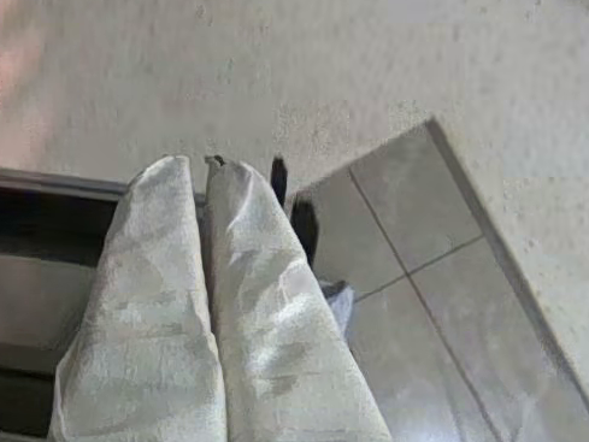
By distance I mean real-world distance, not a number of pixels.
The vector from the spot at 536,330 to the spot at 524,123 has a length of 10.0 centimeters.
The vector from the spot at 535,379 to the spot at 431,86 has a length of 15.4 centimeters.
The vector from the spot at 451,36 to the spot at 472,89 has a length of 2.6 centimeters.
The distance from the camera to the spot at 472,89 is 37.3 centimeters.
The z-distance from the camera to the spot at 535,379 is 41.0 centimeters.
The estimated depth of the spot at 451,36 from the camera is 36.6 centimeters.
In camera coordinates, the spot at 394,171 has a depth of 37.5 centimeters.
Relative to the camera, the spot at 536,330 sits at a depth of 40.4 centimeters.
